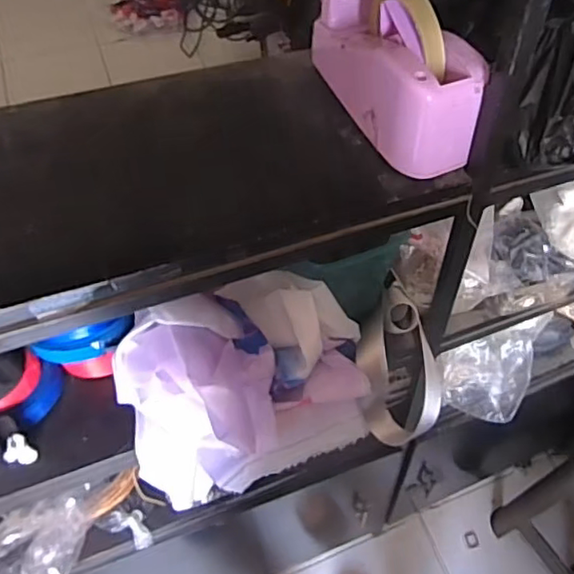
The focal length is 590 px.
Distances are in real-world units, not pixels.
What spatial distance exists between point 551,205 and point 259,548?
1107 millimetres

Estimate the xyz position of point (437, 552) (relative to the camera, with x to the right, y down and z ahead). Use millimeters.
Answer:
(373, 651, 1430)

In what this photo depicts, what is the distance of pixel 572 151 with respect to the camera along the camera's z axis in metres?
0.484

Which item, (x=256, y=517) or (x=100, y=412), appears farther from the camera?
(x=256, y=517)

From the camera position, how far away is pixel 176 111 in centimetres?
56.6

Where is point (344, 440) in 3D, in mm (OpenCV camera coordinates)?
(75, 195, 755)

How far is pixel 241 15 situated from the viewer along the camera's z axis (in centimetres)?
231.2

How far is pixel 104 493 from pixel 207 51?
2048 mm

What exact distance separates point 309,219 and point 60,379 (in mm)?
381

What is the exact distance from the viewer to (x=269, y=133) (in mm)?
546

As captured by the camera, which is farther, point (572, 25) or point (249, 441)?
point (249, 441)

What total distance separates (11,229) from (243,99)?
0.771ft

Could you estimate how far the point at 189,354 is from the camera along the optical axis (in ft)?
1.907

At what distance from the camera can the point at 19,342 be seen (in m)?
0.465

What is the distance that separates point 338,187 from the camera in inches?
19.76

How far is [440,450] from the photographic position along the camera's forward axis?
1.520 m

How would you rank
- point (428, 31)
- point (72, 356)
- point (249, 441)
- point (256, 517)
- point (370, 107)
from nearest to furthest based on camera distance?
point (428, 31) < point (370, 107) < point (249, 441) < point (72, 356) < point (256, 517)

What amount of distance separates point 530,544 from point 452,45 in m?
1.311

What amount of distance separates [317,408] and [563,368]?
0.522 m

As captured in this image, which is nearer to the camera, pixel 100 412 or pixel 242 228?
pixel 242 228

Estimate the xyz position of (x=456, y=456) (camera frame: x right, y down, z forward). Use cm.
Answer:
(44.7, 44.2, 151.1)

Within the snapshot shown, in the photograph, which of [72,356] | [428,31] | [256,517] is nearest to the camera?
[428,31]

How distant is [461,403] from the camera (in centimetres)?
92.6
